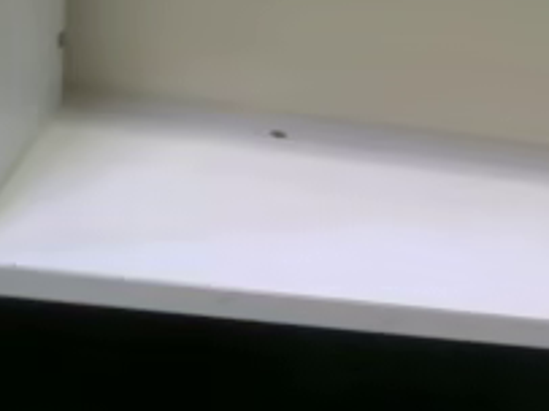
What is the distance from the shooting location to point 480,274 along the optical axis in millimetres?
337

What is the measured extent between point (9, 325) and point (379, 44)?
236 millimetres

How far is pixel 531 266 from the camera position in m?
0.35

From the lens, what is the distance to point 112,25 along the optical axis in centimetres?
47.8

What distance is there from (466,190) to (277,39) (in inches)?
5.25

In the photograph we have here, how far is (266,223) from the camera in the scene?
0.36 meters

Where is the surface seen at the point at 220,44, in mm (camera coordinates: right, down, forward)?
(-27, -84, 481)

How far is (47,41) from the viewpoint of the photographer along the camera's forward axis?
1.398ft

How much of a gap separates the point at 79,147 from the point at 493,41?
0.22 m

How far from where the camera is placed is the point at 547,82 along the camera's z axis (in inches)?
18.94

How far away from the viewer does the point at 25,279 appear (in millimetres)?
303

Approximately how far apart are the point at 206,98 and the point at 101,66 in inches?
2.24

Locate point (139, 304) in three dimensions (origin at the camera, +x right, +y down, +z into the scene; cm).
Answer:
(-4.5, 3.4, 30.7)

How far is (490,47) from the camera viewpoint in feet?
1.55

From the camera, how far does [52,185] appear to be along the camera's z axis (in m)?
0.37

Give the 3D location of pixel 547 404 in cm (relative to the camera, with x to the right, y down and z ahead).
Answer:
(13.6, 9.9, 42.3)

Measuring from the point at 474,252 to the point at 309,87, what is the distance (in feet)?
0.55

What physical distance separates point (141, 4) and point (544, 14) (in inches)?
8.31
